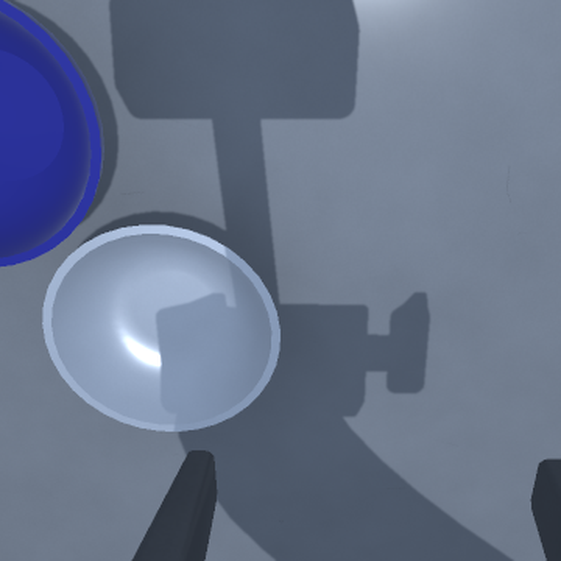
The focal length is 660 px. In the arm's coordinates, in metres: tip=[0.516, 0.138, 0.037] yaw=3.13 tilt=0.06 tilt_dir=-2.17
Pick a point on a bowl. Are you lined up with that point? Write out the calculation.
Bowl: at (161, 328)
Spot straight below the gripper: (346, 259)
Offset right in the image ≈ -0.070 m
Offset up in the image ≈ -0.028 m
Image right, in the arm's axes = (cos(yaw), sin(yaw)) = (cos(3.13), sin(3.13)) = (-1.000, 0.012)
Image up, in the arm's axes = (-sin(yaw), cos(yaw)) = (-0.012, -1.000)
Move = offset right * image right + offset up * image up = -0.070 * (-1.000, 0.012) + (-0.028) * (-0.012, -1.000) = (0.070, 0.027) m
Goal = tip + move = (0.516, 0.138) + (0.070, 0.027) = (0.586, 0.165) m
Length of the move = sqrt(0.070^2 + 0.027^2) = 0.075 m
Lined up (within 0.02 m)? 0.075 >= 0.02, so no
